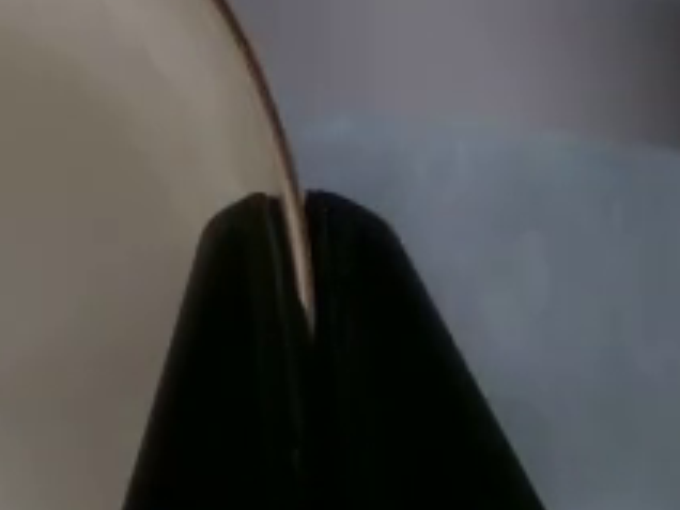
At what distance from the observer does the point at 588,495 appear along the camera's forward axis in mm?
703

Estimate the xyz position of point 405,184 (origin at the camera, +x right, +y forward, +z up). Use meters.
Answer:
(0.041, 0.705, 0.047)

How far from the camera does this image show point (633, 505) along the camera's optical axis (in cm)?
70.1

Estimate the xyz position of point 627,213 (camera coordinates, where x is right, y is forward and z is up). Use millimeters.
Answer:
(181, 700, 27)

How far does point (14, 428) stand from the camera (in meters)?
0.163

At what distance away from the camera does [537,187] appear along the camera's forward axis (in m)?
0.703

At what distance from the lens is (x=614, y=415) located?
0.701 metres

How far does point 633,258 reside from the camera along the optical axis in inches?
27.56

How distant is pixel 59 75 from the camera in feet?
0.516

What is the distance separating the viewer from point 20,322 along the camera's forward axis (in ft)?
0.539

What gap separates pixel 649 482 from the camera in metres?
0.701

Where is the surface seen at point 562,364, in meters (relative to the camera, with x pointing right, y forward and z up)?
(0.142, 0.703, -0.071)
